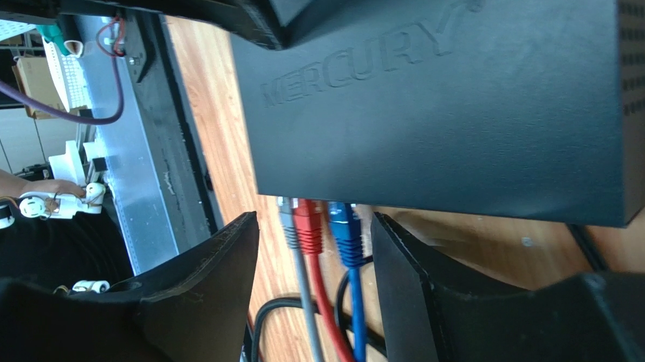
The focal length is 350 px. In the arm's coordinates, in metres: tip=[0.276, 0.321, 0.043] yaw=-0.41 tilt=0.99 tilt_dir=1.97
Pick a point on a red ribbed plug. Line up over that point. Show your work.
Red ribbed plug: at (308, 210)
Going straight down, the gripper lands at: (334, 214)
Gap right in the picture ≈ -0.022 m
Gap up in the picture ≈ -0.004 m
Picture right, in the arm's axes = (cos(yaw), sin(yaw)) = (cos(-0.41), sin(-0.41)) = (0.917, -0.399)
Picture up, in the arm's axes = (-sin(yaw), cos(yaw)) = (0.399, 0.917)
Move = gap right * picture right + gap up * picture up = -0.022 * (0.917, -0.399) + (-0.004) * (0.399, 0.917) = (-0.022, 0.005) m
Target = tip + move = (0.276, 0.321) + (-0.022, 0.005) = (0.254, 0.326) m
Distance to move = sqrt((-0.022)^2 + 0.005^2) = 0.023 m
Already lined up (within 0.02 m)? 0.023 >= 0.02, so no
